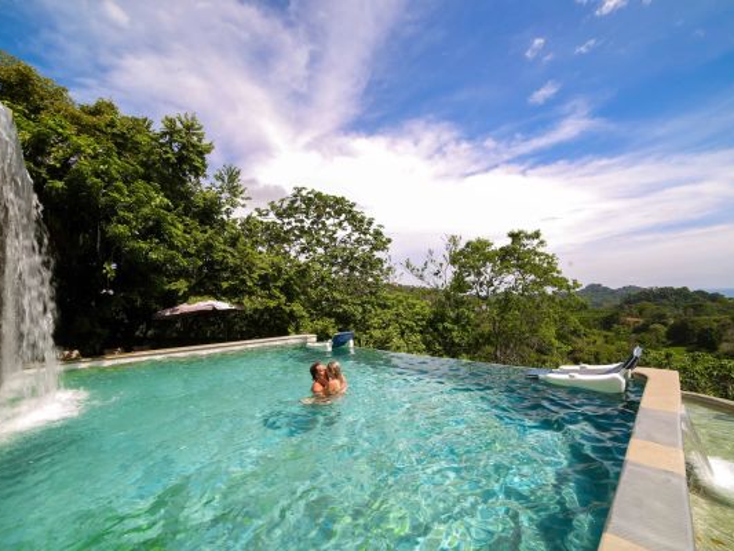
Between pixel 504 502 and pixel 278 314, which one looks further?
pixel 278 314

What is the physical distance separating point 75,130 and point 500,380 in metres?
15.2

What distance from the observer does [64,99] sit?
13.8 metres

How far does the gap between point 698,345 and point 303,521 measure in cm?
5302

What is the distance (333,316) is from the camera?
1703 centimetres

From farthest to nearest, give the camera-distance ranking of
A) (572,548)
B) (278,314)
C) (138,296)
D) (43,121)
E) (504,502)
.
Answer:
(278,314) → (138,296) → (43,121) → (504,502) → (572,548)

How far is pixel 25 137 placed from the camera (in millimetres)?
9358

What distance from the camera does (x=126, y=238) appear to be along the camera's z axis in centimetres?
1083

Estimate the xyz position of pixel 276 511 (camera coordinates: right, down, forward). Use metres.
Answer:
(-0.94, 2.41, 3.60)

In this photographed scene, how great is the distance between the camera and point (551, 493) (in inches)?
158

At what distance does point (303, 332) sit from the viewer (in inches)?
617

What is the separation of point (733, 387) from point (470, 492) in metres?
13.5

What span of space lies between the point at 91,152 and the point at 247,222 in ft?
23.0

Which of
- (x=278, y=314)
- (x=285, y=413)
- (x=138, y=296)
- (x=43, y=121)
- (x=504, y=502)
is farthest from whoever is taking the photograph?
(x=278, y=314)

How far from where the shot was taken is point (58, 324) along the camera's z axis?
11.1m

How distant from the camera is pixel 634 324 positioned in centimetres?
5386

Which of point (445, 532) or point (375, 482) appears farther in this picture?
point (375, 482)

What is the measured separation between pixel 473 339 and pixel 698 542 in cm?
1453

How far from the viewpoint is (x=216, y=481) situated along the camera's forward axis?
421cm

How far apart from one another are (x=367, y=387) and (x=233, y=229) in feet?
32.6

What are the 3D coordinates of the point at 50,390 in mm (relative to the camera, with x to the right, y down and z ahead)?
(-7167, 2595, 7685)

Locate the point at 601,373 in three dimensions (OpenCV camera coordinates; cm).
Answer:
(499, 211, 797)

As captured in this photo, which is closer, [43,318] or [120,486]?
[120,486]
